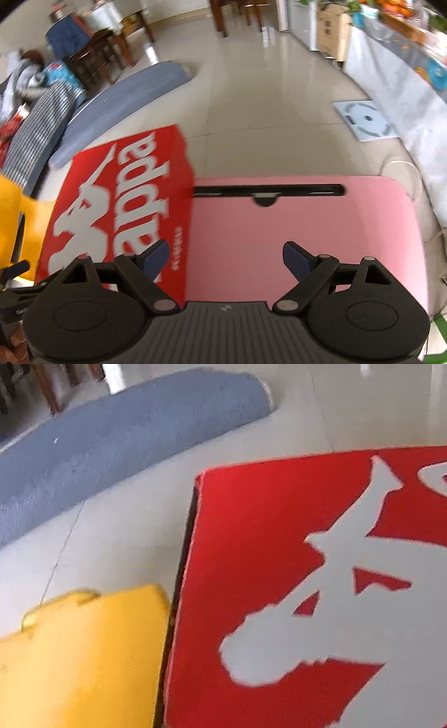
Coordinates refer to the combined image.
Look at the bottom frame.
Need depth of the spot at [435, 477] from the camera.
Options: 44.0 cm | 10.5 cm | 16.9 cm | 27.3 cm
27.3 cm

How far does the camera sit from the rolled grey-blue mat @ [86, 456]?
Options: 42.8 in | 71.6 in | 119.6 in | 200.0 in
42.8 in

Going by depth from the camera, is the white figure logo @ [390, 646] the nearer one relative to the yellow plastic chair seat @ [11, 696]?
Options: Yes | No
Yes

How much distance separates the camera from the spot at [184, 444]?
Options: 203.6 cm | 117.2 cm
117.2 cm

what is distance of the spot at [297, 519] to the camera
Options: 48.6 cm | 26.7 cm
26.7 cm

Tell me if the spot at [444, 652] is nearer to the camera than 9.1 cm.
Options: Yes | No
No

